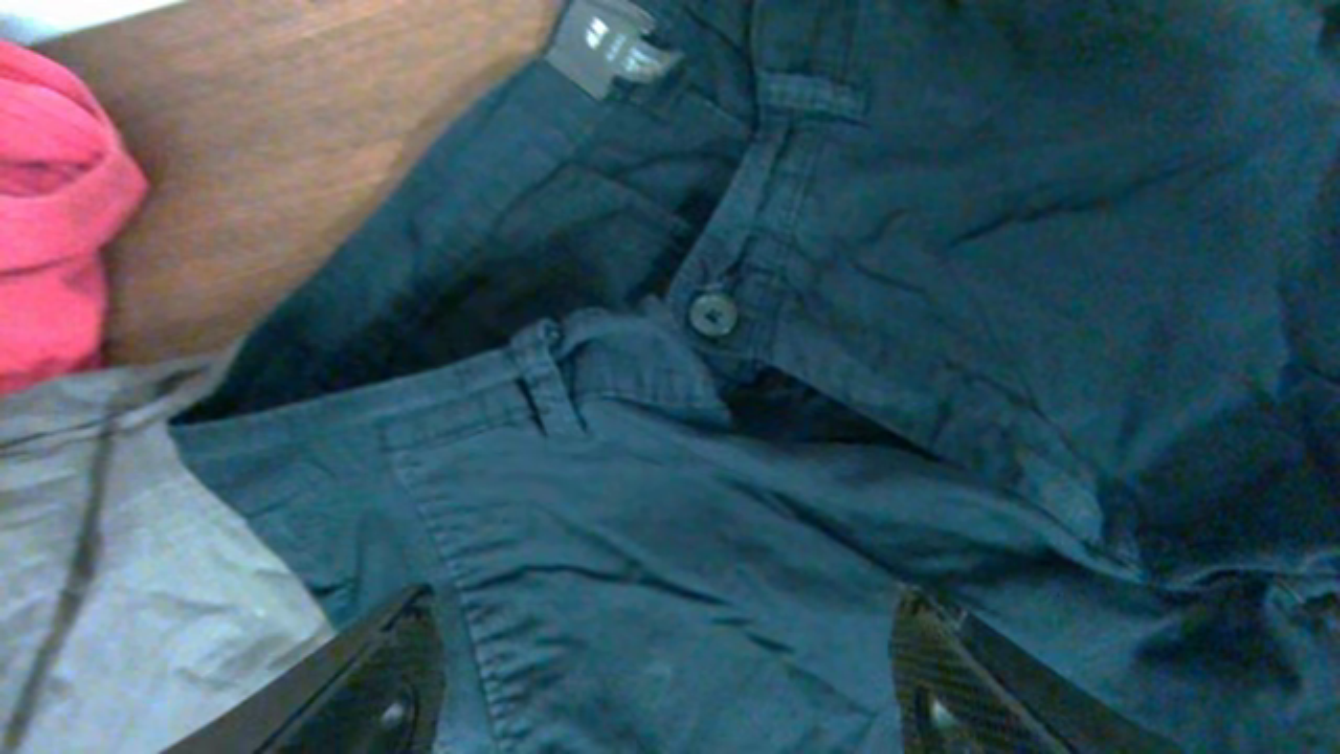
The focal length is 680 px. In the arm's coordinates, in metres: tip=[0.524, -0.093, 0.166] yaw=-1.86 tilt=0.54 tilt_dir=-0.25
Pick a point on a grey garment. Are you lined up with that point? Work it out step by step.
Grey garment: at (160, 614)
Spot straight below the gripper: (678, 507)
Gap right in the picture ≈ -0.172 m
Gap up in the picture ≈ -0.035 m
Picture right, in the arm's axes = (cos(yaw), sin(yaw)) = (cos(-1.86), sin(-1.86)) = (-0.285, -0.958)
Picture up, in the arm's axes = (-sin(yaw), cos(yaw)) = (0.958, -0.285)
Move = gap right × picture right + gap up × picture up = -0.172 × (-0.285, -0.958) + (-0.035) × (0.958, -0.285) = (0.015, 0.175) m
New position = tip + move = (0.524, -0.093) + (0.015, 0.175) = (0.539, 0.082) m
Distance to move = √(0.015² + 0.175²) = 0.176 m
Lined up (within 0.02 m)? 0.176 ≥ 0.02, so no
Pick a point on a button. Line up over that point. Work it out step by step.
Button: at (715, 313)
Spot straight below the gripper: (678, 507)
Gap right in the picture ≈ 0.013 m
Gap up in the picture ≈ 0.072 m
Picture right, in the arm's axes = (cos(yaw), sin(yaw)) = (cos(-1.86), sin(-1.86)) = (-0.285, -0.958)
Picture up, in the arm's axes = (-sin(yaw), cos(yaw)) = (0.958, -0.285)
Move = gap right × picture right + gap up × picture up = 0.013 × (-0.285, -0.958) + 0.072 × (0.958, -0.285) = (0.065, -0.033) m
New position = tip + move = (0.524, -0.093) + (0.065, -0.033) = (0.589, -0.126) m
Distance to move = √(0.065² + (-0.033)²) = 0.073 m
Already lined up (within 0.02 m)? 0.073 ≥ 0.02, so no
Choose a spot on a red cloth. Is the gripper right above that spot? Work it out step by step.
Red cloth: at (72, 179)
Spot straight below the gripper: (678, 507)
Gap right in the picture ≈ -0.229 m
Gap up in the picture ≈ 0.122 m
Picture right, in the arm's axes = (cos(yaw), sin(yaw)) = (cos(-1.86), sin(-1.86)) = (-0.285, -0.958)
Picture up, in the arm's axes = (-sin(yaw), cos(yaw)) = (0.958, -0.285)
Move = gap right × picture right + gap up × picture up = -0.229 × (-0.285, -0.958) + 0.122 × (0.958, -0.285) = (0.182, 0.185) m
New position = tip + move = (0.524, -0.093) + (0.182, 0.185) = (0.706, 0.092) m
Distance to move = √(0.182² + 0.185²) = 0.260 m
Lined up (within 0.02 m)? 0.260 ≥ 0.02, so no
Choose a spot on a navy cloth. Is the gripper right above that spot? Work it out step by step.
Navy cloth: at (989, 195)
Spot straight below the gripper: (678, 507)
Gap right in the picture ≈ 0.120 m
Gap up in the picture ≈ 0.120 m
Picture right, in the arm's axes = (cos(yaw), sin(yaw)) = (cos(-1.86), sin(-1.86)) = (-0.285, -0.958)
Picture up, in the arm's axes = (-sin(yaw), cos(yaw)) = (0.958, -0.285)
Move = gap right × picture right + gap up × picture up = 0.120 × (-0.285, -0.958) + 0.120 × (0.958, -0.285) = (0.081, -0.149) m
New position = tip + move = (0.524, -0.093) + (0.081, -0.149) = (0.605, -0.242) m
Distance to move = √(0.081² + (-0.149)²) = 0.170 m
Lined up (within 0.02 m)? 0.170 ≥ 0.02, so no
